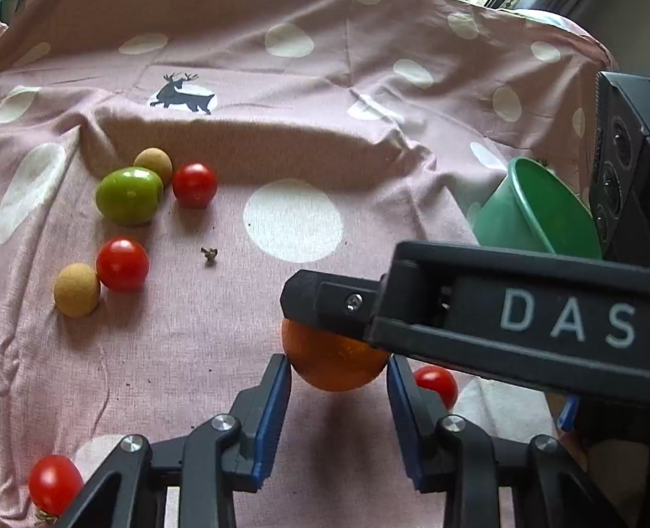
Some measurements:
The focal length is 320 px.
* **the point at (328,199) camera range:** 22.6 cm
* **camera depth of the point at (303,215):** 20.9 cm
* **the point at (435,520) distance to camera:** 11.1 cm
* **the point at (395,362) z distance from camera:** 10.7 cm
